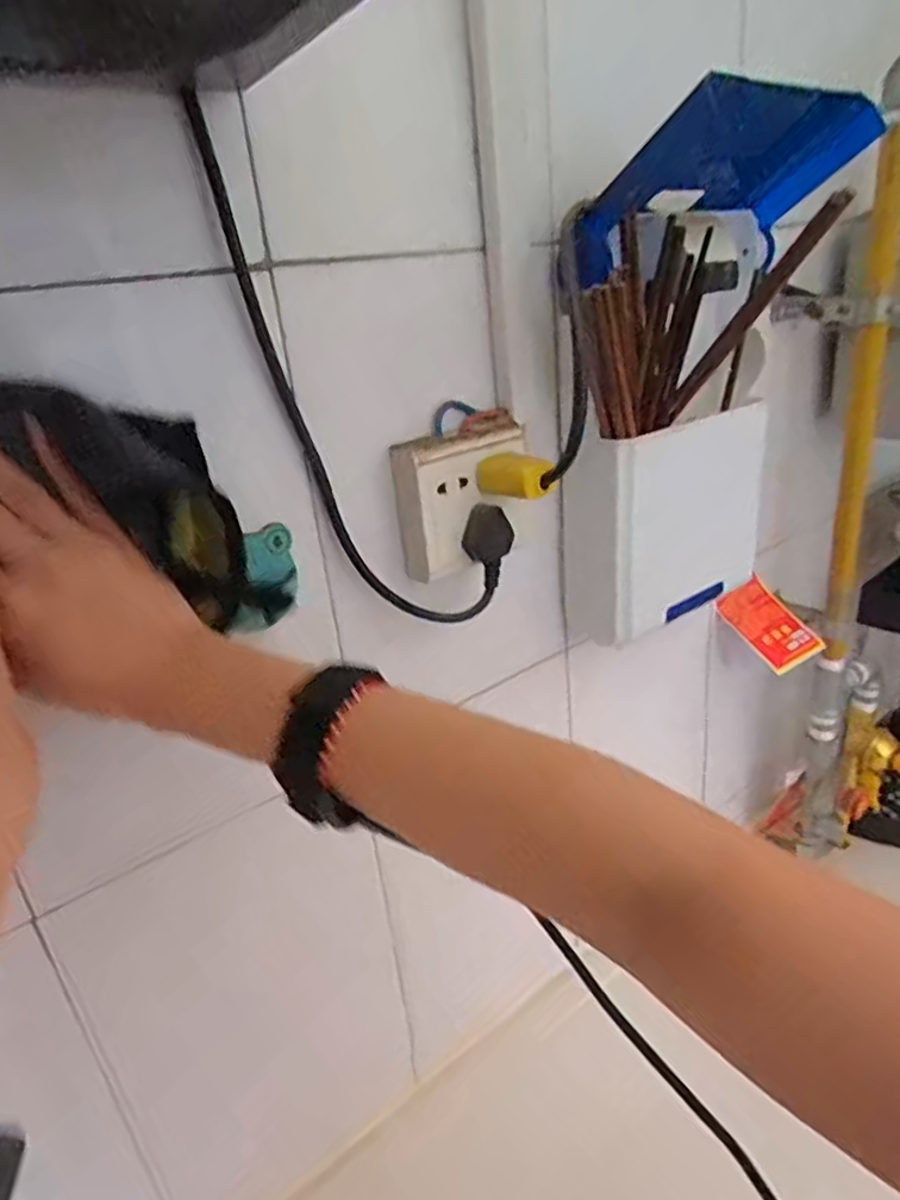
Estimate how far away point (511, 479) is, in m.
0.423
